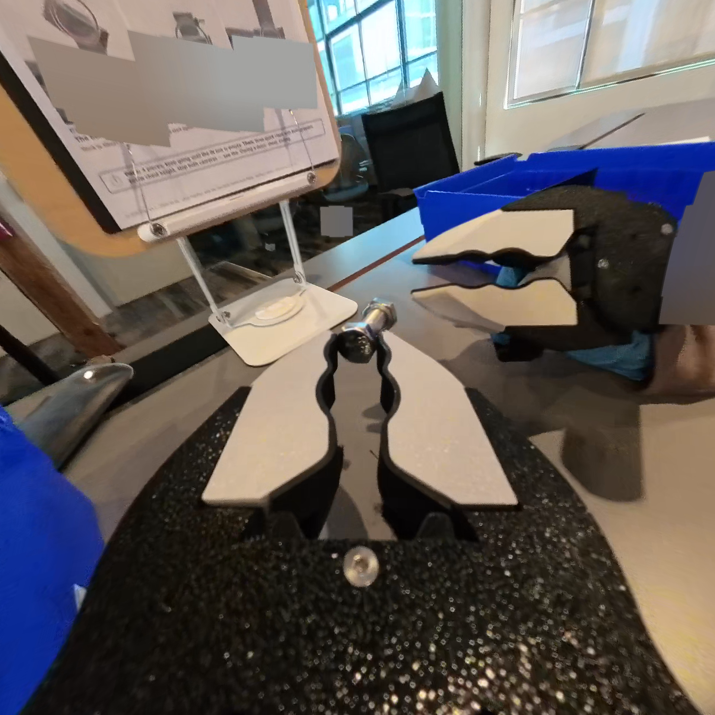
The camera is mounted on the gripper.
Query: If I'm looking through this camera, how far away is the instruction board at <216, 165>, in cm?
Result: Approx. 32.6 cm
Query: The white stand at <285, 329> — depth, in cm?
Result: Approx. 40.6 cm
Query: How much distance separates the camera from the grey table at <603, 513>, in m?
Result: Approx. 0.168 m
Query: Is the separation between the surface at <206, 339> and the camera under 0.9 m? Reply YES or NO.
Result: YES
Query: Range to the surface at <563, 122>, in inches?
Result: Approx. 123.3 in
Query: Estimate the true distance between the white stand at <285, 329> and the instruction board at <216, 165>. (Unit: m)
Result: Approx. 0.197 m
